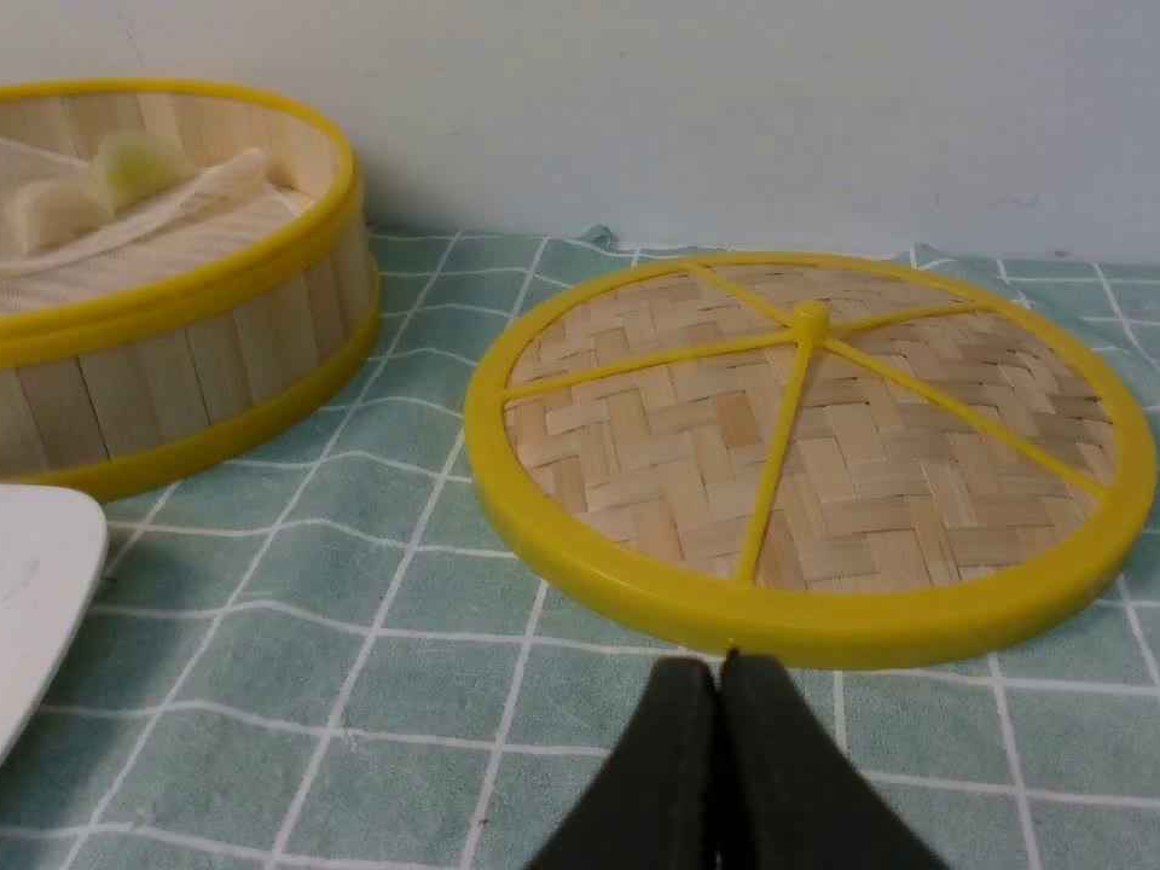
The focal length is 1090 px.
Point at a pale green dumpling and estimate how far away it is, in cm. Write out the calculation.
Position in the image: (140, 164)
Edges: (90, 184), (174, 145)
Size in pixels = √((174 − 90)² + (184 − 145)²) = 93 px
True size ≈ 4.8 cm
Depth = focal length × true size / size in pixels = 1090 × 4.8 / 93 = 56.3 cm
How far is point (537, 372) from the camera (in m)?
0.43
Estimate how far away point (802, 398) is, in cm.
39.1
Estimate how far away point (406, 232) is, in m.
0.58
